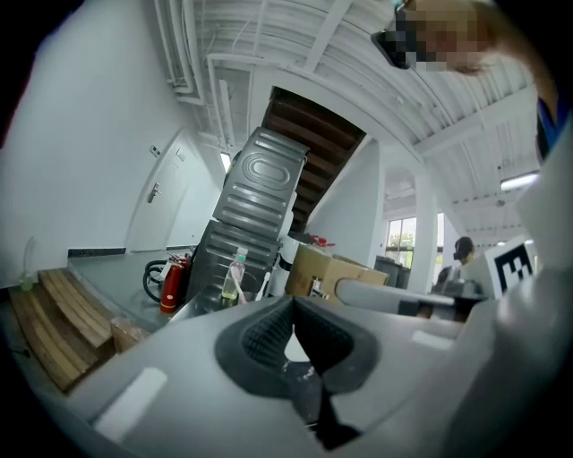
Out of the point at (222, 157) and the point at (364, 251), which one is the farther away?
The point at (222, 157) is the more distant one.
From the viewpoint of this shot, is the point at (171, 236) under 5 m away?
Yes.
Estimate the distance from the camera to the point at (239, 242). Report lengths in meters.
The depth is 0.86 m.
What distance separates the point at (175, 247) from the camera in meters?
I'd estimate 2.50 m.
Need to know if the point at (411, 275) is further from the camera than the point at (207, 294).
Yes.
